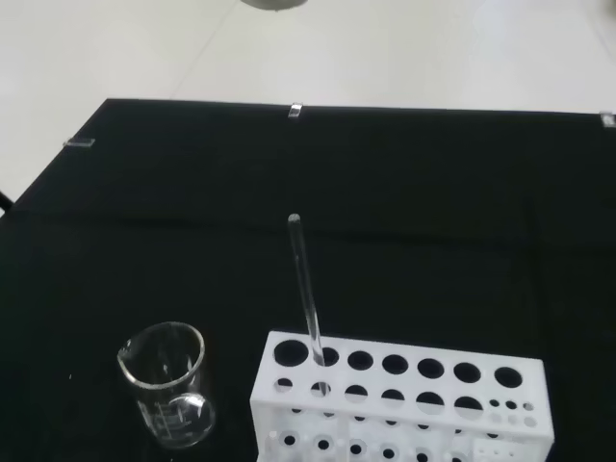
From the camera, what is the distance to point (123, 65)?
47.96 inches

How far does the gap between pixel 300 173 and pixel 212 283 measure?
0.242 metres

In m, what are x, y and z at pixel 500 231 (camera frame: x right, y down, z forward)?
(0.237, 0.000, 0.734)

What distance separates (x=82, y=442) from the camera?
1.747ft

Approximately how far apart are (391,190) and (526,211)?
0.580ft

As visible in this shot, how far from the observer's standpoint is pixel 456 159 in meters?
0.859

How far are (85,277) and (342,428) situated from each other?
38.2 centimetres

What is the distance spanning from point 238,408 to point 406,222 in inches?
12.96

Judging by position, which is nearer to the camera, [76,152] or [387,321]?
[387,321]

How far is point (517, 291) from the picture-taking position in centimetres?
65.5

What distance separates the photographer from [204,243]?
738mm

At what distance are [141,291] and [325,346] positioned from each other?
27.7cm

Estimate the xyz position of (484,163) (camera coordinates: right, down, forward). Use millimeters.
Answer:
(251, -99, 850)

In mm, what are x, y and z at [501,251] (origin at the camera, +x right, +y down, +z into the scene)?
(229, 24, 705)

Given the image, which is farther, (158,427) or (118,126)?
(118,126)

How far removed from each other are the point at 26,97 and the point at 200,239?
548 mm

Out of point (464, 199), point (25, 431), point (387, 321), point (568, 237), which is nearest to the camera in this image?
point (25, 431)

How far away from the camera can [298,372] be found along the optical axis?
0.477m

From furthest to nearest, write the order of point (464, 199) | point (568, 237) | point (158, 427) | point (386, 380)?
point (464, 199)
point (568, 237)
point (158, 427)
point (386, 380)

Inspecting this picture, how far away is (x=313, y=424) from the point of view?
0.482 metres

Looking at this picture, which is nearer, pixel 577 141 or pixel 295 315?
pixel 295 315

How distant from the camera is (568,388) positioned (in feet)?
1.831

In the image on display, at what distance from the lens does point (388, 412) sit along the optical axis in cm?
44.5
